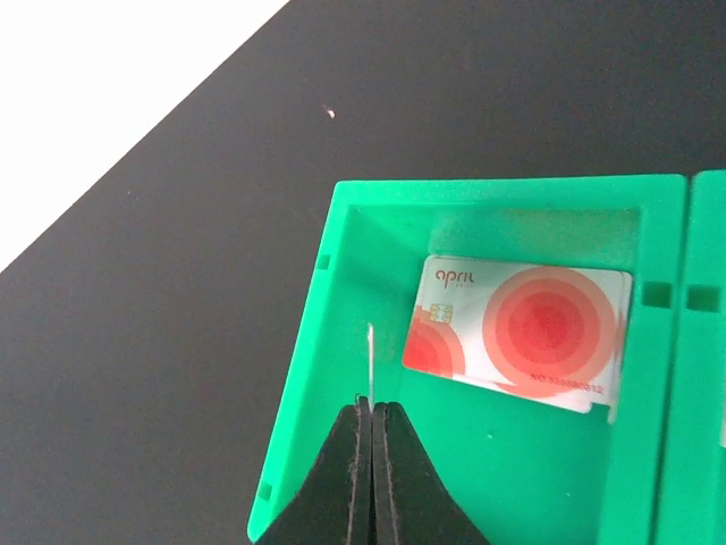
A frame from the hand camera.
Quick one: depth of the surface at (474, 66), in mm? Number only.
261
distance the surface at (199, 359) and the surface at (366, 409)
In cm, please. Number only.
26
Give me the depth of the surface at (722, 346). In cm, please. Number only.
11
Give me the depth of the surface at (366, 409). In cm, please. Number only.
9
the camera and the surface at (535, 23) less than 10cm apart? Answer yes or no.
no
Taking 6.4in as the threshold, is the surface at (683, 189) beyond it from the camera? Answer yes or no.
no
